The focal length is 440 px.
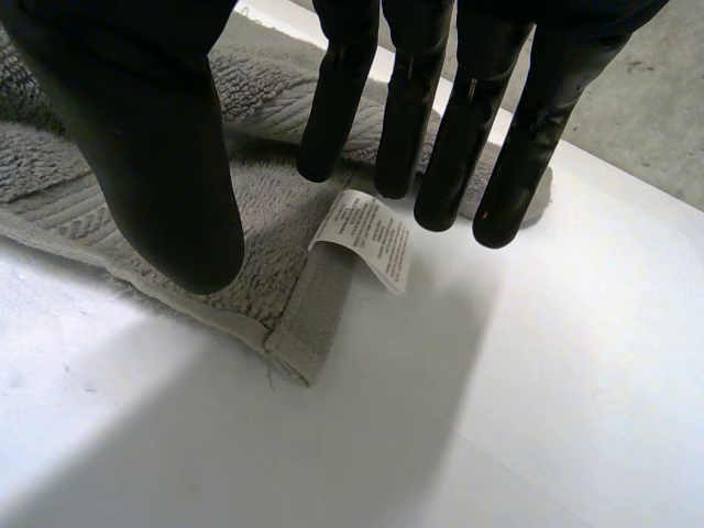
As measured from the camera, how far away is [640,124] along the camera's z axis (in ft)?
1.72

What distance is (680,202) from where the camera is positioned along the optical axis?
52.4 centimetres

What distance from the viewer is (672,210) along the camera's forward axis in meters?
0.50

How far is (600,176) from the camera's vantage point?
1.623 ft

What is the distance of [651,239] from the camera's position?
424mm

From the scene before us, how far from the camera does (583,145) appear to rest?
0.56m

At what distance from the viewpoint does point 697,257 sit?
43.1 cm

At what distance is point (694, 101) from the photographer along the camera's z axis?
493 millimetres

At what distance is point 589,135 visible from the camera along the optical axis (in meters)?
0.55
